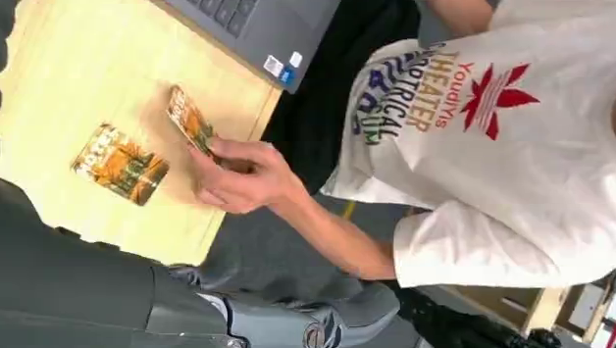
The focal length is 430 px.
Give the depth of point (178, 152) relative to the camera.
44.3 cm
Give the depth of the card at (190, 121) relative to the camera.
42.4 cm
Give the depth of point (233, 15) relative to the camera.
42.2 cm
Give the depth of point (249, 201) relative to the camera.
45.7 cm
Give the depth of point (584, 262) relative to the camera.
54.9 cm
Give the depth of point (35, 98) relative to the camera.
33.7 cm
